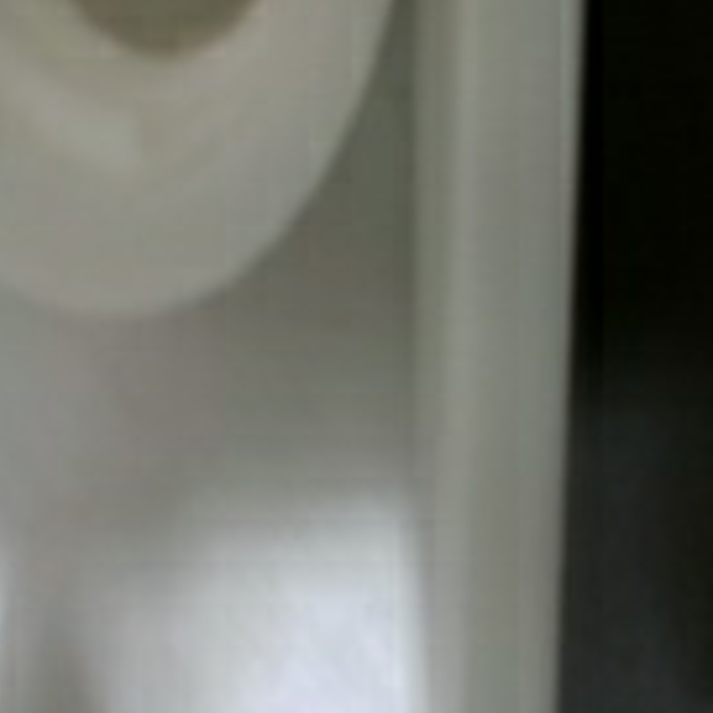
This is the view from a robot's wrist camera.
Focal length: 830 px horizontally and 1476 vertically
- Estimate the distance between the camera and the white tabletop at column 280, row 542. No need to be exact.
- Approximately 4 in.
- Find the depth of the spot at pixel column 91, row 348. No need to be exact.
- Approximately 3 in.
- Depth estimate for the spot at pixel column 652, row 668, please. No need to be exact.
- Approximately 4 in.
